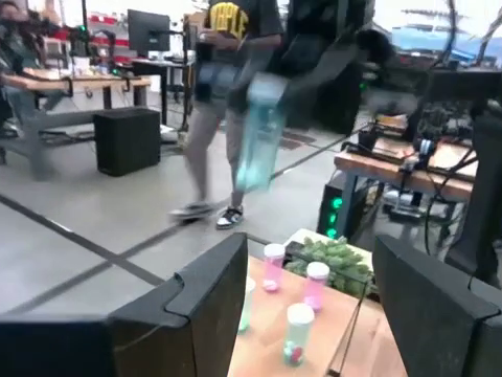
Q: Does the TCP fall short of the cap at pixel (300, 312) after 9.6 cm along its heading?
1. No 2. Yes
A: 2
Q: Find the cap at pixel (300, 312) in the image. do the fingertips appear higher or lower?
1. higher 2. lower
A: 1
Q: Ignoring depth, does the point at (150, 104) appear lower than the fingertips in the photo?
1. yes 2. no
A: 2
